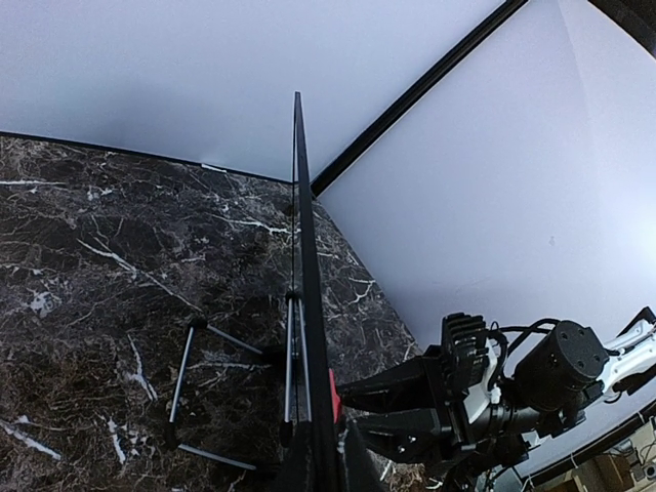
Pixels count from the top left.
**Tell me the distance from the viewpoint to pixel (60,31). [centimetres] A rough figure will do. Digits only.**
29

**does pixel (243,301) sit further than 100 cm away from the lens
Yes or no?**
No.

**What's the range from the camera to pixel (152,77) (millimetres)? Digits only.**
429

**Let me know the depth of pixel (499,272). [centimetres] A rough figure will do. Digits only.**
75

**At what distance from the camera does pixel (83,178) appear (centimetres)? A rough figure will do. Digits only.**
38

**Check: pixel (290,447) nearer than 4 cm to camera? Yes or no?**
No.

